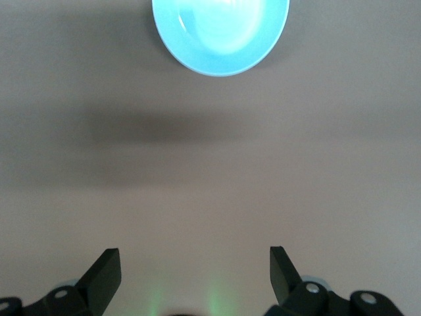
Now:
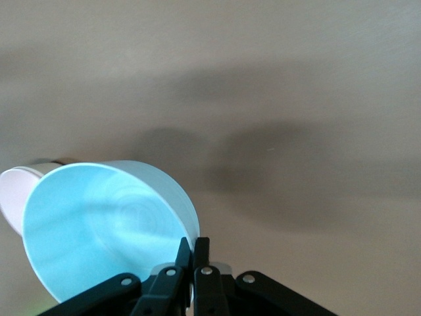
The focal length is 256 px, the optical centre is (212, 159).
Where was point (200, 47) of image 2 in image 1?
out of view
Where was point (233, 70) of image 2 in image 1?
out of view
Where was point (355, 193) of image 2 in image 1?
[32, 97]
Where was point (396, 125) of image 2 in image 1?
[33, 38]
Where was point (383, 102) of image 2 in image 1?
[15, 16]
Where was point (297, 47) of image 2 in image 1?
out of view
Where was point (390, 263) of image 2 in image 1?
[78, 150]
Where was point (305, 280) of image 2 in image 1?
[31, 173]
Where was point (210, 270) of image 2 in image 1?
on the gripper
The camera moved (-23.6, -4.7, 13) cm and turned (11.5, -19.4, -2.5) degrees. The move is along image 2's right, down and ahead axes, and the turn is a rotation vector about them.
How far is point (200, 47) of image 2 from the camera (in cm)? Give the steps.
Match in image 1: out of view, so can't triangulate
Depth by eye ~ 24.1 cm
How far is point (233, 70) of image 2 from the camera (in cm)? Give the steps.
Match in image 1: out of view, so can't triangulate
Depth by eye ~ 23.8 cm
